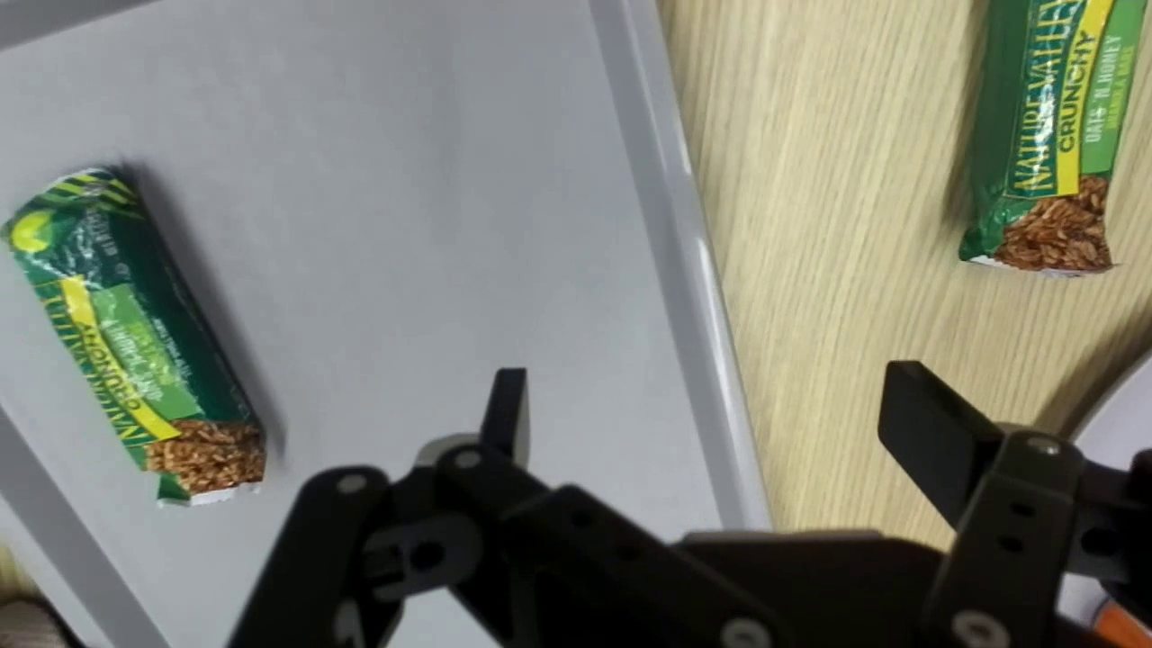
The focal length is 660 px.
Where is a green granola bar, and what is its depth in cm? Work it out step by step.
Pixel: (136, 342)
Edges: (51, 184), (228, 494)
Size in pixels = sqrt((228 - 51)**2 + (494 - 184)**2) = 357 px
Actual size ~ 12.5 cm
Distance from the camera = focal length * actual size / size in pixels = 660 * 12.5 / 357 = 23.1 cm
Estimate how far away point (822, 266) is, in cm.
25.4
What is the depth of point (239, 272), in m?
0.245
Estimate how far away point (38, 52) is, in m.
0.216
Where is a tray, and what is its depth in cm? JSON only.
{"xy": [405, 226], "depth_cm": 24.0}
